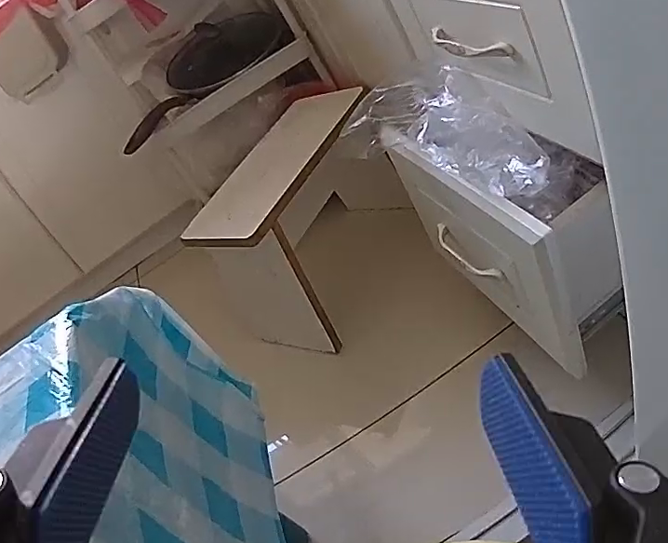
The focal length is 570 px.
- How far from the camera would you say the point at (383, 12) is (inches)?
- I'd estimate 26.8 in.
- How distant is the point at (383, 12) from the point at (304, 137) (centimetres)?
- Close to 28.3 cm.
